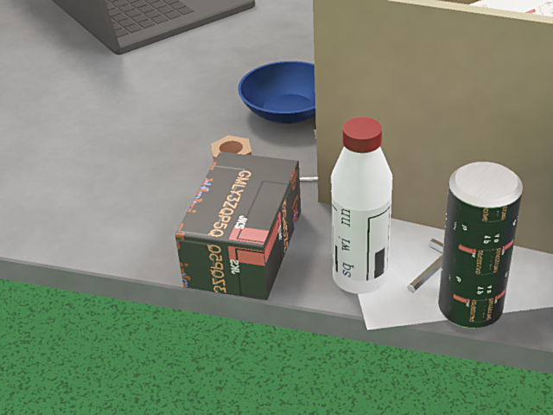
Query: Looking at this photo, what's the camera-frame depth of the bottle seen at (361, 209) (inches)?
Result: ~27.1 inches
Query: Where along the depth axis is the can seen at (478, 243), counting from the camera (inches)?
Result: ~25.4 inches
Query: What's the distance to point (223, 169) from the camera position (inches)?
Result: ~31.2 inches
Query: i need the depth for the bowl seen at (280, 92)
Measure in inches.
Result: ~39.1 inches
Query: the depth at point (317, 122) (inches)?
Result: ~31.0 inches
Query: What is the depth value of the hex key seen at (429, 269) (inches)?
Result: ~29.7 inches
